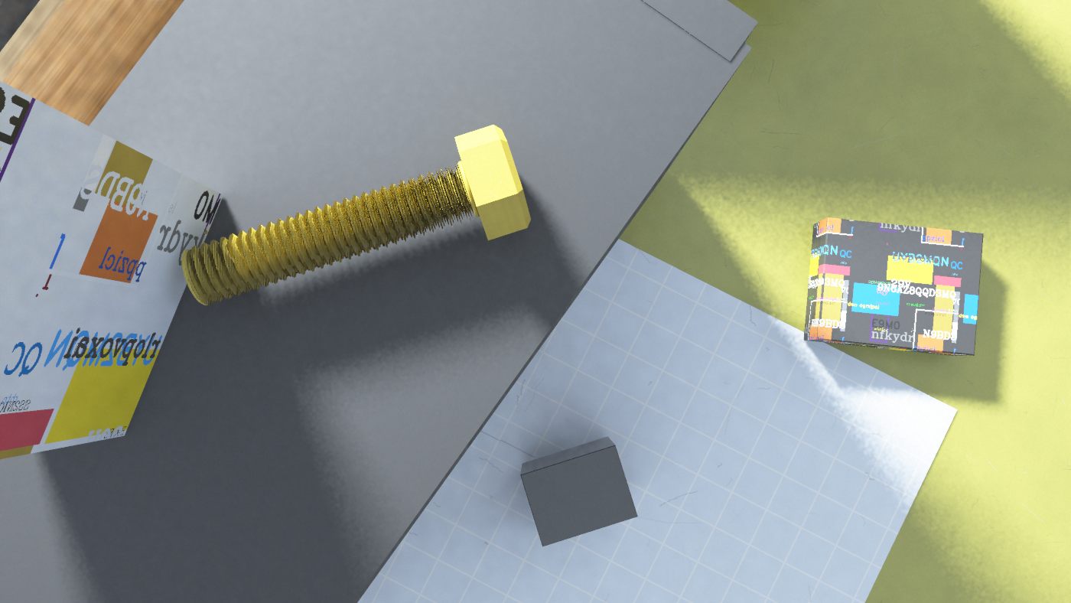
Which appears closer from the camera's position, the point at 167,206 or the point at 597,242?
the point at 167,206

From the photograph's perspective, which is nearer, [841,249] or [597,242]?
[597,242]

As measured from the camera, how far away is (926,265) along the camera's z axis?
1.703 ft

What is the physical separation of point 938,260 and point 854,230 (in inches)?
1.99

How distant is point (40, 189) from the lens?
20.9 centimetres

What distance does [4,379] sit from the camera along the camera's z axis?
0.224 metres

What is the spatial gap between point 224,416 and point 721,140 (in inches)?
14.08

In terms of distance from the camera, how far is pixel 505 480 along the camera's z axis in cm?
54.0

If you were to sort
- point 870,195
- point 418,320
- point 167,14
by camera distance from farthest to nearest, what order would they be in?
point 870,195, point 167,14, point 418,320

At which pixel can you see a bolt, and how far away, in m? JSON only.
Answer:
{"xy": [366, 222], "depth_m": 0.289}

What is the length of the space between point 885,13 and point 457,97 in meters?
0.361

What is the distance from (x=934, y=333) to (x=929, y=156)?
11.3 centimetres

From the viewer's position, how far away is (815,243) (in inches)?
21.29

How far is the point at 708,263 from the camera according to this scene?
1.801 feet

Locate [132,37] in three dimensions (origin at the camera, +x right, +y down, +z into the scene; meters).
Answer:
(-0.181, -0.119, 0.406)

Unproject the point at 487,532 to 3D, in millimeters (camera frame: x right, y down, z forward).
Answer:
(-29, 138, 539)

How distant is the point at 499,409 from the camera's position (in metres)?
0.543

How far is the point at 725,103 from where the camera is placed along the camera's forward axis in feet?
1.820
